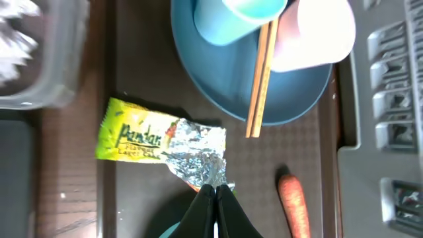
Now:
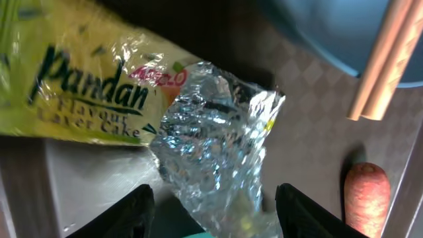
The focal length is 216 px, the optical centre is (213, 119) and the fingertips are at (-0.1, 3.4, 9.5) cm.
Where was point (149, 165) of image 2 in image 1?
[167, 172]
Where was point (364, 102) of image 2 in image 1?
[250, 128]
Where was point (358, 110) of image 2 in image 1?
[248, 132]
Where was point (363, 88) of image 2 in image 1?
[248, 122]
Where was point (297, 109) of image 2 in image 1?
[238, 143]
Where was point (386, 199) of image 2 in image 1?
[300, 192]
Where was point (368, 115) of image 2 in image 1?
[252, 134]
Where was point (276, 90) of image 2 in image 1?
[223, 126]
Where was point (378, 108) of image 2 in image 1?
[256, 130]
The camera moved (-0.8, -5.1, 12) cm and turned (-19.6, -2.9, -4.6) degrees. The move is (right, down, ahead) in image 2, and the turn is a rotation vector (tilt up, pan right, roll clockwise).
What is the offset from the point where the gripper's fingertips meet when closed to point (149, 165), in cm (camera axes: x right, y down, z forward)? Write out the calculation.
In image 1: (167, 172)
Lens distortion: small
Corrected for the turn = (167, 172) rotated by (19.6, 2.9, 4.6) degrees = (178, 94)
Disparity in y = 94 - 165 = -71 px
Pixels from centre = 94 - 119 = -25 px
Depth = (focal length * move down - pixels from centre * move ahead) / disparity = (216 * (-5.1) - (-25) * 12) / (-71) = (-1101.6 - (-300)) / (-71) = -801.6 / (-71) = 11.3 cm
Right of the camera = (x - centre x) * depth / focal length = (149 - 213) * 11.3 / 216 = -3.3 cm
Down from the camera = (y - centre y) * depth / focal length = (165 - 119) * 11.3 / 216 = 2.4 cm
From the fingertips = (right, down, depth) - fingertips = (-3.3, 2.4, 11.3) - (-0.1, 3.4, 9.5) = (-3.2, -1.0, 1.8) cm
Between the fingers? no
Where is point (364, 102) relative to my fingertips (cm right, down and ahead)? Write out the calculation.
In image 1: (250, 128)
Lens distortion: small
Corrected for the turn = (250, 128) rotated by (19.6, 2.9, 4.6) degrees = (266, 56)
Disparity in x = 266 - 364 = -98 px
Pixels from centre = 266 - 213 = 53 px
Depth = (focal length * move right - pixels from centre * move ahead) / disparity = (216 * (-0.8) - 53 * 12) / (-98) = (-172.8 - 636) / (-98) = -808.8 / (-98) = 8.3 cm
Right of the camera = (x - centre x) * depth / focal length = (364 - 213) * 8.3 / 216 = 5.8 cm
Down from the camera = (y - centre y) * depth / focal length = (102 - 119) * 8.3 / 216 = -0.7 cm
From the fingertips = (right, down, depth) - fingertips = (5.8, -0.7, 8.3) - (-0.1, 3.4, 9.5) = (5.9, -4.1, -1.2) cm
Between the fingers? no
